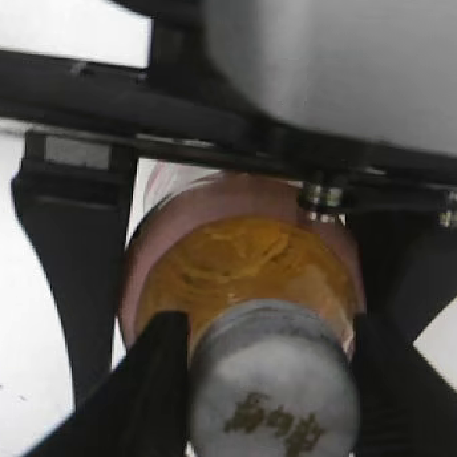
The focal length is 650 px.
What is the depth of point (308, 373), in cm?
10.1
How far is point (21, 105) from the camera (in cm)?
13.1
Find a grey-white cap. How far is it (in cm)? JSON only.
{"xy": [273, 393], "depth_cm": 10.1}
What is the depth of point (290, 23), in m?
0.06
